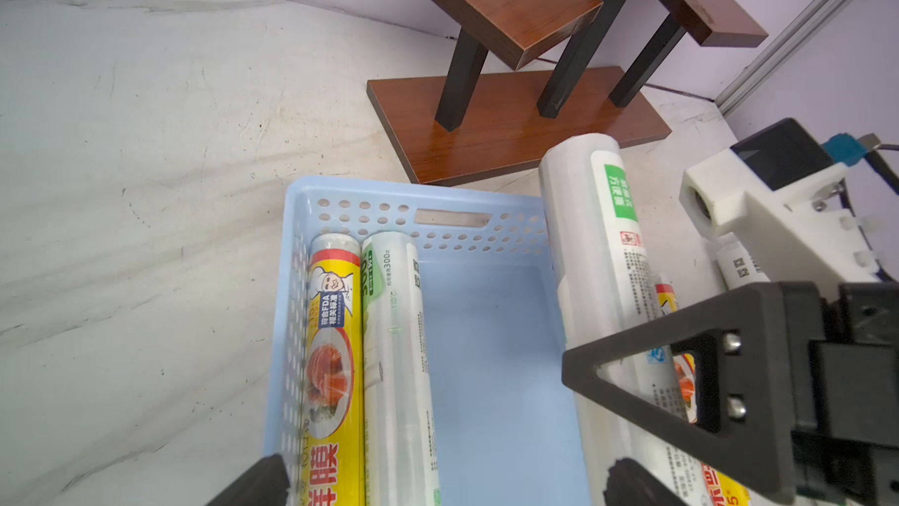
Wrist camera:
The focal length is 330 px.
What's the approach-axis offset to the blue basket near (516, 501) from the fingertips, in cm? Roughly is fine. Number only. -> 10
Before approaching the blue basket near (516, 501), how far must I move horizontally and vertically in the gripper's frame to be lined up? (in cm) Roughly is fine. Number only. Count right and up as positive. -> (5, -17)
